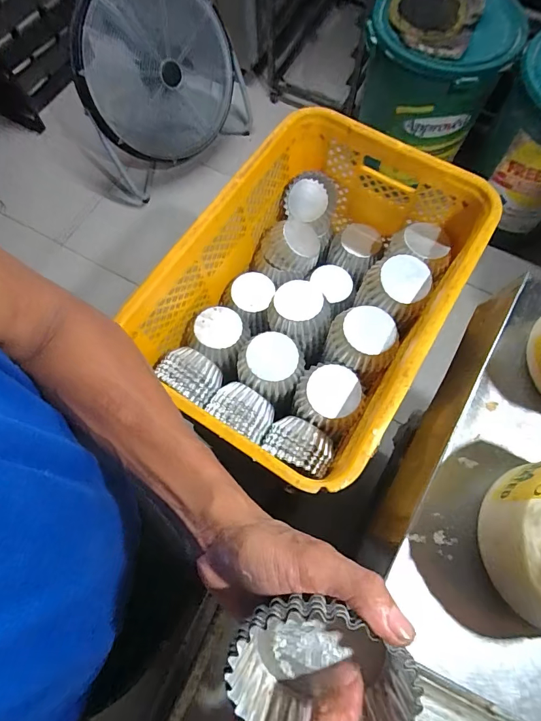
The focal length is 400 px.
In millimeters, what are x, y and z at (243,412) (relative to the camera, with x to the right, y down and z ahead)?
(-39, 74, 567)

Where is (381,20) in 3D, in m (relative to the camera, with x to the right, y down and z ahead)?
(0.373, -1.145, 1.343)

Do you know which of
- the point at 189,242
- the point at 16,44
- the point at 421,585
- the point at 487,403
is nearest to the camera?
the point at 421,585

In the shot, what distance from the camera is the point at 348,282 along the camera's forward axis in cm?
73.7

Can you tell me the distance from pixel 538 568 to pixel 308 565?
0.783 ft

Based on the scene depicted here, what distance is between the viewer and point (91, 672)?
0.338 m

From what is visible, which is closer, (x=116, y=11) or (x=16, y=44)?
(x=116, y=11)

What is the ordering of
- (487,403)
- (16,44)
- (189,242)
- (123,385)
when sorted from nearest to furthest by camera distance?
(123,385)
(487,403)
(189,242)
(16,44)

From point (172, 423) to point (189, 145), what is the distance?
1668 mm

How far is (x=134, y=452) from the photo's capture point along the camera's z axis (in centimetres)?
28.6

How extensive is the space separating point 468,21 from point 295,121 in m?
1.000

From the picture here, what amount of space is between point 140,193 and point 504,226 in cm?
142.0

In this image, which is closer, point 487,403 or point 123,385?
point 123,385

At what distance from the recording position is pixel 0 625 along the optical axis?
0.751 feet

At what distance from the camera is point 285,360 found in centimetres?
57.9

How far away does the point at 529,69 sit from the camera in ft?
4.146

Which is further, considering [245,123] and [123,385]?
[245,123]

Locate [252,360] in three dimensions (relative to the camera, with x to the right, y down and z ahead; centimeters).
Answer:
(-2.6, 0.0, 58.1)

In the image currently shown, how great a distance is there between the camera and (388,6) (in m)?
1.298

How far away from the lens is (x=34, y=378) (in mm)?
306

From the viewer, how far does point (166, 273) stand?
1.802 feet

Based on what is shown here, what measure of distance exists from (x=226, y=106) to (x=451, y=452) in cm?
148.8

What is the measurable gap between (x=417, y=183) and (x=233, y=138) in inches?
54.64
